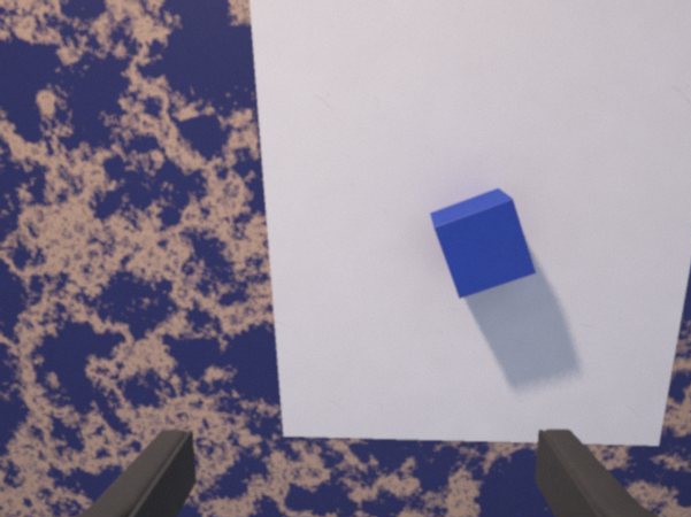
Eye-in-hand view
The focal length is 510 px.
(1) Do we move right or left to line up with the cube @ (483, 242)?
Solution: Right
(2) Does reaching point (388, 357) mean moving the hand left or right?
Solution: Right
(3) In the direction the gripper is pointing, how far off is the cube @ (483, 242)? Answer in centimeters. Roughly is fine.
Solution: About 23 centimeters
